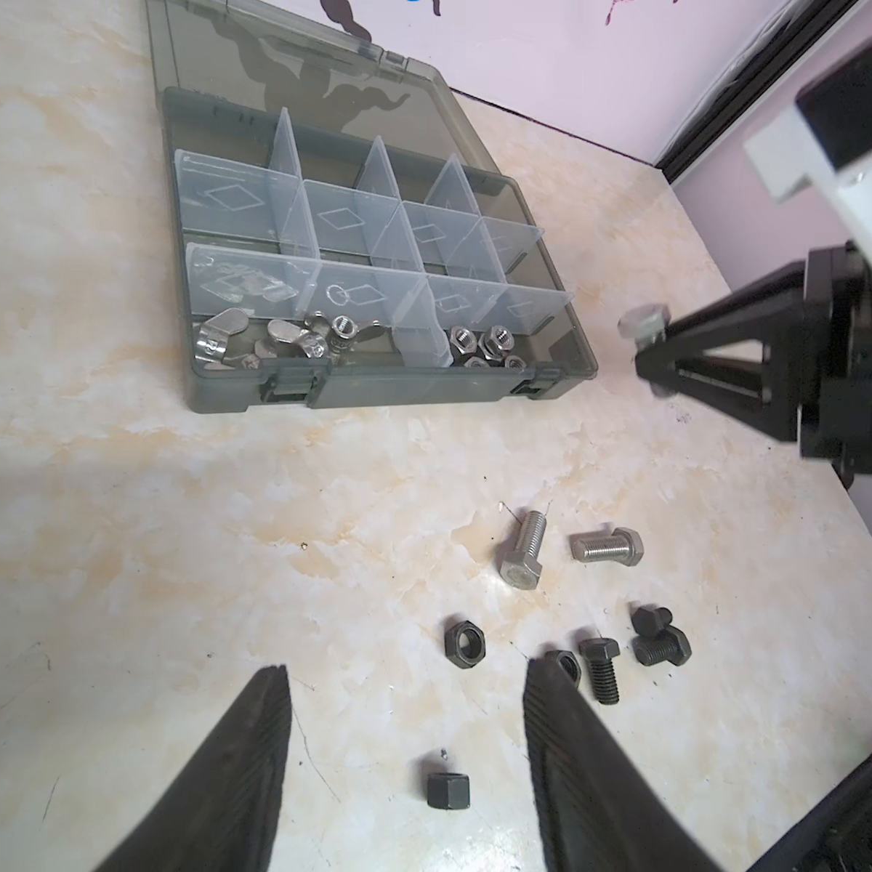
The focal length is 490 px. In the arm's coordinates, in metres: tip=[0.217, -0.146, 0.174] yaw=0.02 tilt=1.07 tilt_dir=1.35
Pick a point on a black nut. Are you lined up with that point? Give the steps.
Black nut: pixel (466, 646)
Where the gripper would land, going straight down: (247, 722)
Error right in the picture: about 0.119 m
Error up in the picture: about 0.037 m
Picture right, in the arm's axes = (cos(yaw), sin(yaw)) = (cos(0.02), sin(0.02)) = (1.000, 0.020)
Picture up, in the arm's axes = (-sin(yaw), cos(yaw)) = (-0.020, 1.000)
Move = error right * picture right + error up * picture up = 0.119 * (1.000, 0.020) + 0.037 * (-0.020, 1.000) = (0.118, 0.039) m
Goal = tip + move = (0.217, -0.146) + (0.118, 0.039) = (0.335, -0.107) m
Distance to move = sqrt(0.118^2 + 0.039^2) = 0.124 m
Lined up (within 0.02 m)? 0.124 >= 0.02, so no
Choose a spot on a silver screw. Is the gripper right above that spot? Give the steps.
Silver screw: pixel (519, 570)
Where the gripper would land, going straight down: (247, 722)
Error right in the picture: about 0.151 m
Error up in the picture: about 0.076 m
Picture right, in the arm's axes = (cos(yaw), sin(yaw)) = (cos(0.02), sin(0.02)) = (1.000, 0.020)
Picture up, in the arm's axes = (-sin(yaw), cos(yaw)) = (-0.020, 1.000)
Move = error right * picture right + error up * picture up = 0.151 * (1.000, 0.020) + 0.076 * (-0.020, 1.000) = (0.149, 0.079) m
Goal = tip + move = (0.217, -0.146) + (0.149, 0.079) = (0.366, -0.067) m
Distance to move = sqrt(0.149^2 + 0.079^2) = 0.169 m
Lined up (within 0.02 m)? 0.169 >= 0.02, so no
